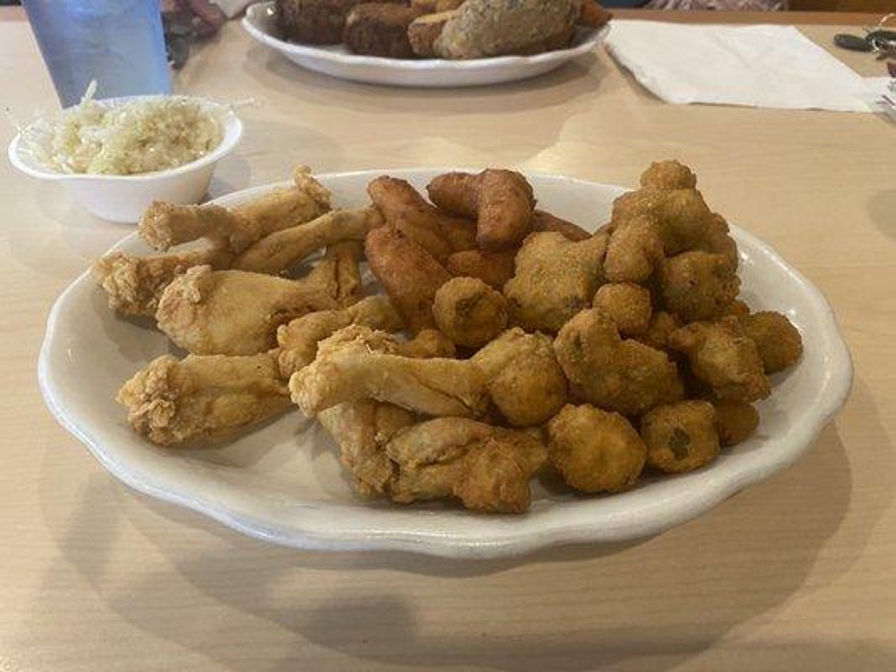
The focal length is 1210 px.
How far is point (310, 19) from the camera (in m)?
0.816
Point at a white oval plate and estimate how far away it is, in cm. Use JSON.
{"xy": [315, 477], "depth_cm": 48.5}
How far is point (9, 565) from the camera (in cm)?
46.7
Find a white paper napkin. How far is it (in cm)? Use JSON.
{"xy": [735, 64], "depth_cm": 84.9}
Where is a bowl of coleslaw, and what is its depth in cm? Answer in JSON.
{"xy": [128, 150], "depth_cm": 61.6}
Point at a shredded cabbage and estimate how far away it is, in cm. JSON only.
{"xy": [123, 136], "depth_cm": 61.7}
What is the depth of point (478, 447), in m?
0.464
